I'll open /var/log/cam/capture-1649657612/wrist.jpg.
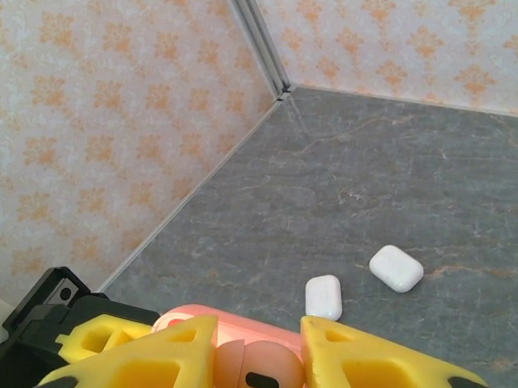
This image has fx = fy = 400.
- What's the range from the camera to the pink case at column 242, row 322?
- 12.7 cm
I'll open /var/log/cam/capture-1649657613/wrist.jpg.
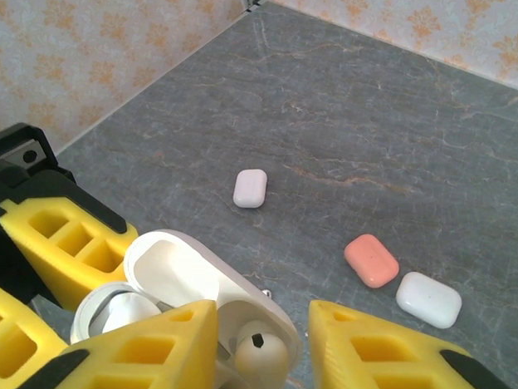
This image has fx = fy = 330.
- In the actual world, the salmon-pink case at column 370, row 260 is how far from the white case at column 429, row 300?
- 6.9 cm
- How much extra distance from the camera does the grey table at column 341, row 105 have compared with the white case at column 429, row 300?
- 19.2 cm
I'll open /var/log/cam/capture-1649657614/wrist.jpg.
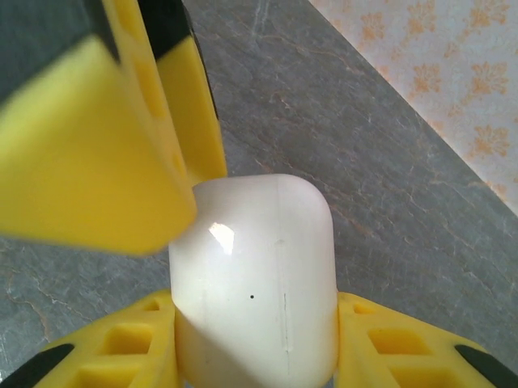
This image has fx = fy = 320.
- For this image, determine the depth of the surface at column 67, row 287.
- 29.8 cm
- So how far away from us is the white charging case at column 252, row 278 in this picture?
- 7.6 cm
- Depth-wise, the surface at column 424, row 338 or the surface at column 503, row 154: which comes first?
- The surface at column 424, row 338
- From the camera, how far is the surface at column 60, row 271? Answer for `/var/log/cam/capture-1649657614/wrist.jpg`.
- 30.3 cm
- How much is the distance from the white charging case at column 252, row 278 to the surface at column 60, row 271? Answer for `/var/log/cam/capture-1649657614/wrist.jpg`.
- 30.3 cm
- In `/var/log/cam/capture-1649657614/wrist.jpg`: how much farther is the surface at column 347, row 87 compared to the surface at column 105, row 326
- 46.2 cm
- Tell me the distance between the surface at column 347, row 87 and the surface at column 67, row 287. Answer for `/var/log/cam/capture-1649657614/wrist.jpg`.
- 48.5 cm
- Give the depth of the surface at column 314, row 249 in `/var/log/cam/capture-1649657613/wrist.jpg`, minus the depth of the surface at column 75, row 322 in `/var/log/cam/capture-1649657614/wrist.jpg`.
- 12.3 cm
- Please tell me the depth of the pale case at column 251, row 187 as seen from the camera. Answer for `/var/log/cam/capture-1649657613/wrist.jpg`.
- 45.3 cm
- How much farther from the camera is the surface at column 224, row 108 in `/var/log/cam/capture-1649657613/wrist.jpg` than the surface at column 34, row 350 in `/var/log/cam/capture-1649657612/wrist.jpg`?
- 42.0 cm
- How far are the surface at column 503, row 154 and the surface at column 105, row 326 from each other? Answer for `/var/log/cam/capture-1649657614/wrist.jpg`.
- 58.6 cm
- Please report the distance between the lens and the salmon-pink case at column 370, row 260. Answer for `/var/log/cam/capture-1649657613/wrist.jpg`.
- 36.7 cm
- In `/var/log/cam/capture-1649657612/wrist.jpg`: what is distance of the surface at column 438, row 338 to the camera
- 41.5 cm
